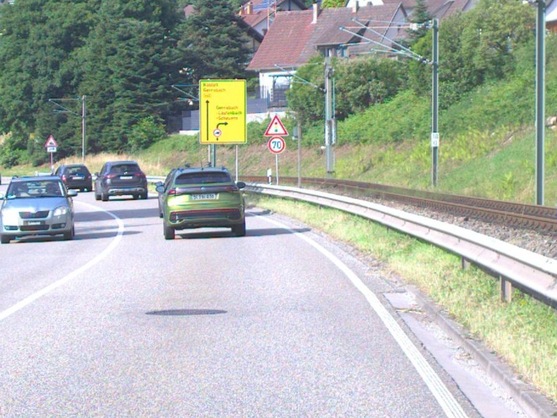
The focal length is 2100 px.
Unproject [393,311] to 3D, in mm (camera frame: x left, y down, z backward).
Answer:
(-1139, 1007, -20905)

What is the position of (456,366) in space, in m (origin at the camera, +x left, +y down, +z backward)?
(-1.31, 1.15, -15.52)

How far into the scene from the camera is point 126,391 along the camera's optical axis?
1379 centimetres

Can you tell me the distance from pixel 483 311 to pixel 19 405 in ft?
22.6

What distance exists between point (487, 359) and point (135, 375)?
9.81ft

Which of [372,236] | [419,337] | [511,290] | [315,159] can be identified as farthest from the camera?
[315,159]

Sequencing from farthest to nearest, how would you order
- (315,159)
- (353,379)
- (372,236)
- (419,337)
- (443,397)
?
(315,159) > (372,236) > (419,337) > (353,379) > (443,397)

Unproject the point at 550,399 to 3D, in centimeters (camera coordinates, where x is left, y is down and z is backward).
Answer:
(-168, 116, -1301)

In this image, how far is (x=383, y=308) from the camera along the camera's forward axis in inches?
838

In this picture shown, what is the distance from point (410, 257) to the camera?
92.8 feet

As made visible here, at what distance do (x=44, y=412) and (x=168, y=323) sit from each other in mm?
6921

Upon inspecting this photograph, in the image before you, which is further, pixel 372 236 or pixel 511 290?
pixel 372 236

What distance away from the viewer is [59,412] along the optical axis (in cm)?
1272

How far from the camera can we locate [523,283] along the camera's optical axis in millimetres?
19953

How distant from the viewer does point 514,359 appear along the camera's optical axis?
1530 cm

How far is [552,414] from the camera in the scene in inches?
494

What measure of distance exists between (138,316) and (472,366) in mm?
5807

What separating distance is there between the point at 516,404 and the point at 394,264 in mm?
16536

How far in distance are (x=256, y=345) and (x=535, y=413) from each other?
4.85 meters

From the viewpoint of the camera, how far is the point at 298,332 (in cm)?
1881

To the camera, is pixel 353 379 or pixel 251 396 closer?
pixel 251 396

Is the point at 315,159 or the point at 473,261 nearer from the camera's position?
the point at 473,261

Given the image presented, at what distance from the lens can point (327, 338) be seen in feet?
59.2
